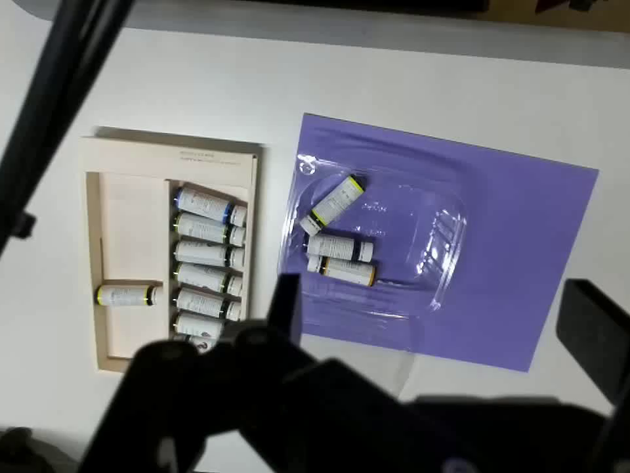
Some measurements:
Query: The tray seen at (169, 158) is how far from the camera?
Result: Roughly 51.3 centimeters
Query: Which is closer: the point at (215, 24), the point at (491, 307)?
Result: The point at (215, 24)
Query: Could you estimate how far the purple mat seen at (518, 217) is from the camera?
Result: Roughly 53.7 centimeters
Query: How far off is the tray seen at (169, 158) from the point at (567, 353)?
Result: Roughly 52.8 centimeters
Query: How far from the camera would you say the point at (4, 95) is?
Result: Roughly 53.0 centimeters
